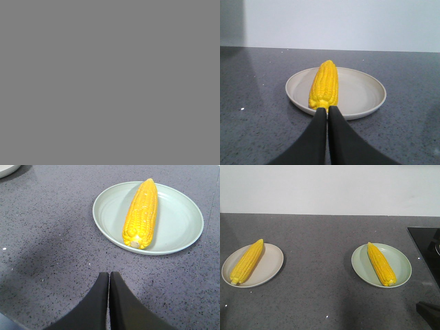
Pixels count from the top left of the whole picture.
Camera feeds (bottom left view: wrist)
Which of the two, the green plate at 178,216 or point 173,311, is further from the camera?
Answer: The green plate at 178,216
Which of the two, point 87,225 or point 206,187, is further from the camera?
Answer: Point 206,187
Which of the two, point 97,242 or point 127,207, is further from the camera?
Answer: Point 127,207
Does point 46,185 lie beyond 20 centimetres of the camera? Reply YES or NO.
Answer: YES
Please report the distance between the lens and point 86,174. A rough figure will do.
Answer: 44 centimetres
